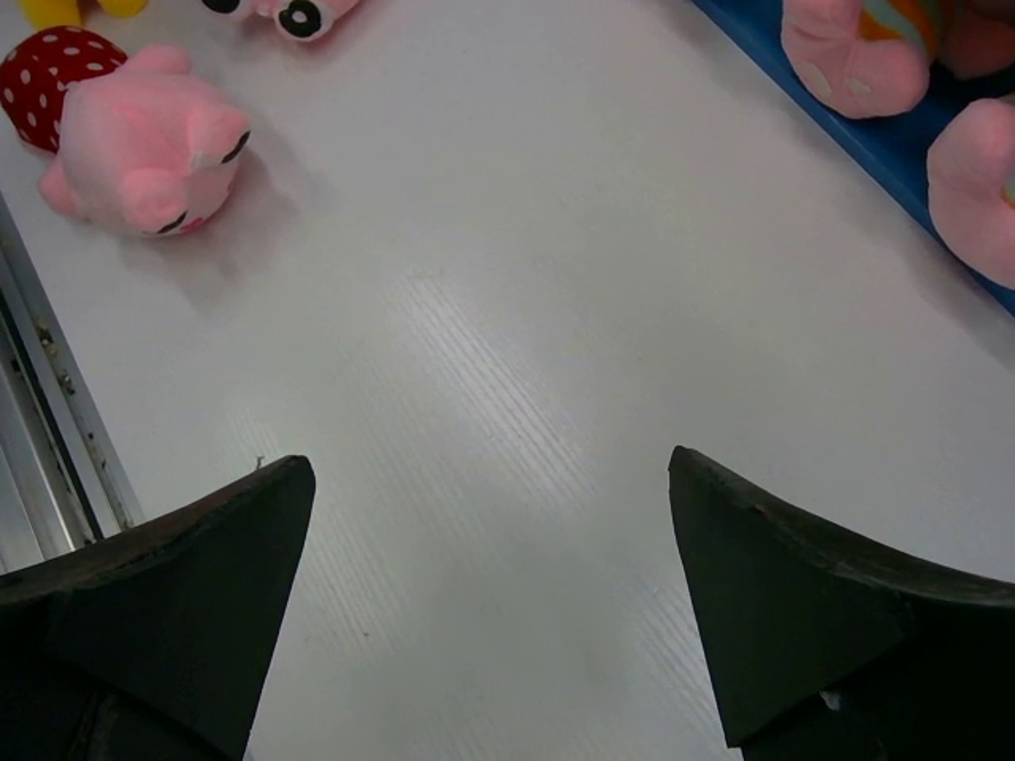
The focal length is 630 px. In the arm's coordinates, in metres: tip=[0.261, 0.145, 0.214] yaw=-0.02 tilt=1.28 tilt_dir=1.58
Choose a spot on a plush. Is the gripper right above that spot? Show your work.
Plush: pixel (146, 138)
Going straight down, the gripper lands at: (537, 568)
Gap right in the image ≈ -0.213 m
Gap up in the image ≈ 0.228 m
Image right, in the arm's axes = (cos(yaw), sin(yaw)) = (cos(-0.02), sin(-0.02)) = (1.000, -0.020)
Image up, in the arm's axes = (-sin(yaw), cos(yaw)) = (0.020, 1.000)
Move = gap right · image right + gap up · image up = -0.213 · (1.000, -0.020) + 0.228 · (0.020, 1.000) = (-0.208, 0.232) m
Goal = tip + move = (0.261, 0.145) + (-0.208, 0.232) = (0.053, 0.377) m
Length of the move = √((-0.208)² + 0.232²) = 0.312 m
Lined up (within 0.02 m)? 0.312 ≥ 0.02, so no
